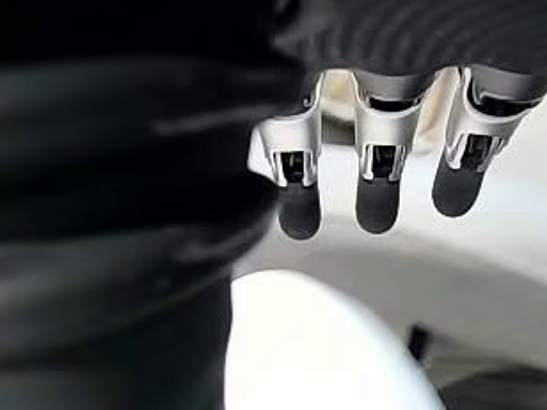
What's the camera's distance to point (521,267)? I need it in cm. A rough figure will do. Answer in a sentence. From the look of it, point (521,267) is 30 cm from the camera.
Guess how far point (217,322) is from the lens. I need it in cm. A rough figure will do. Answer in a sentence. The range from the camera to point (217,322) is 6 cm.
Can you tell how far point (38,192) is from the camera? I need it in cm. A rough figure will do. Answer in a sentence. In this image, the depth of point (38,192) is roughly 5 cm.
